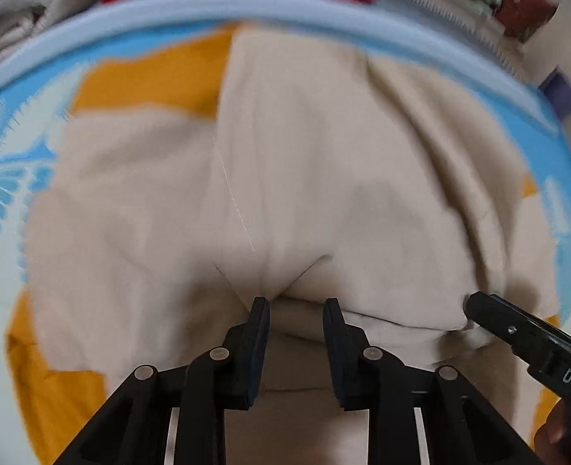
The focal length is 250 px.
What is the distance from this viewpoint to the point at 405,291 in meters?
0.154

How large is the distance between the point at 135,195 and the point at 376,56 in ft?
0.836

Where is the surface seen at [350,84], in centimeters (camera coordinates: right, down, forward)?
(5.7, -13.2, 19.5)

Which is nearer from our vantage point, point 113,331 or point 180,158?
point 113,331

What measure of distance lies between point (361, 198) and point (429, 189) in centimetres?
6.5

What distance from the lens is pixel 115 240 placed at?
14.3 cm

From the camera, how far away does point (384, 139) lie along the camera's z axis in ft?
0.595

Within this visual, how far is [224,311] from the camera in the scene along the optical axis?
0.145m

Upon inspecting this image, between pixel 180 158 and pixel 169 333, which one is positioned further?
pixel 180 158

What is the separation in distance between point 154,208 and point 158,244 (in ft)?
0.080

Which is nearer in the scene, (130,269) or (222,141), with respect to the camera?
(130,269)

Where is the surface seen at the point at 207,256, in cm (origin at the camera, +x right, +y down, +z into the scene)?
(-4.9, 1.5, 15.4)

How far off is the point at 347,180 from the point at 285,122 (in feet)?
0.202

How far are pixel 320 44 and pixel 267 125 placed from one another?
0.126 meters

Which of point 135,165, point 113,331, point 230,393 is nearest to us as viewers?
point 230,393

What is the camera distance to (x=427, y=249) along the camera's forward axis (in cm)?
16.1

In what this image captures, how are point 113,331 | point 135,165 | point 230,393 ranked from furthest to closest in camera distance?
point 135,165 → point 113,331 → point 230,393

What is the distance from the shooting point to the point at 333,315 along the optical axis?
3.86 inches

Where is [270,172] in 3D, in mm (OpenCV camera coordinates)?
(-10, -39, 163)

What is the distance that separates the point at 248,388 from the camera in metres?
0.062

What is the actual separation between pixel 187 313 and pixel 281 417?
0.285ft

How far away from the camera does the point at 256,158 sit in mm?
166

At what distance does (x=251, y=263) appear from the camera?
15.2cm
